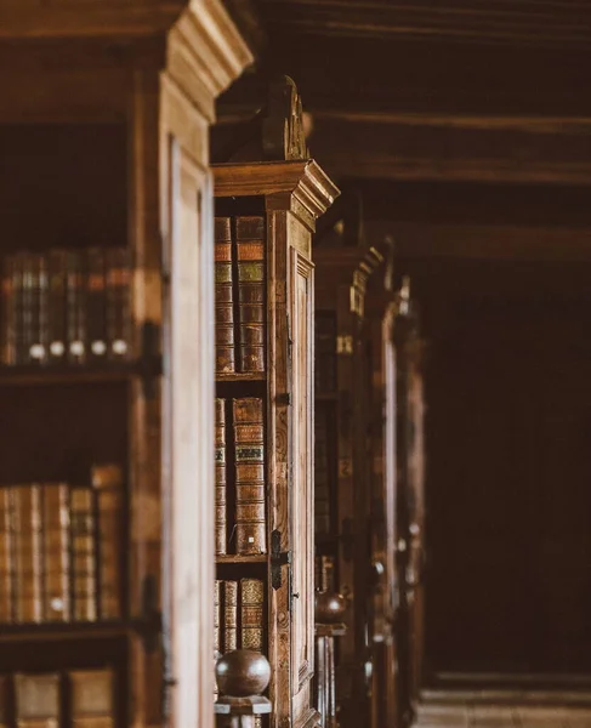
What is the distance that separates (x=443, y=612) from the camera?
18508 mm

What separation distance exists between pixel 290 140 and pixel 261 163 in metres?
0.32

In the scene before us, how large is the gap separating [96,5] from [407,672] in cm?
1053

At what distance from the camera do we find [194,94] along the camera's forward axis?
4.62m

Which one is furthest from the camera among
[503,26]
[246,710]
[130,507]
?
[503,26]

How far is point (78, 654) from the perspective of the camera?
4.39m

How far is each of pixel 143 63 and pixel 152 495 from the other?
903 mm

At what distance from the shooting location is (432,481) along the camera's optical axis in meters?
18.7

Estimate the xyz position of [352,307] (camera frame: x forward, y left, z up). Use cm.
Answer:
(898, -25, 25)

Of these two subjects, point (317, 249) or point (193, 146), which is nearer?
point (193, 146)

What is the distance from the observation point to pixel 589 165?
11.4 m

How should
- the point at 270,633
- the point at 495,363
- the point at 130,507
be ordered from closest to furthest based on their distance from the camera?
the point at 130,507, the point at 270,633, the point at 495,363

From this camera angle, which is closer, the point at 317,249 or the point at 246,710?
the point at 246,710

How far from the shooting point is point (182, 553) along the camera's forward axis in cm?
437

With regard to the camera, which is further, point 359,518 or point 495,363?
point 495,363

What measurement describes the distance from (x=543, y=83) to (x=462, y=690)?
855cm

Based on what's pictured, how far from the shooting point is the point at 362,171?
37.0 ft

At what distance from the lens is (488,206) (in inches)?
571

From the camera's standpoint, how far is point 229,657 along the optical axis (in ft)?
17.2

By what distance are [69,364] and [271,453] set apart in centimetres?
245

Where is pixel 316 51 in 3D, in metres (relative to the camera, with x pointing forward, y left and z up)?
(9.10, -0.09, 1.41)

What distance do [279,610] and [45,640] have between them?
2.26 metres

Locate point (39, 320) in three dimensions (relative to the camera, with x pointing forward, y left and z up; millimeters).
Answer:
(4197, 532, 90)
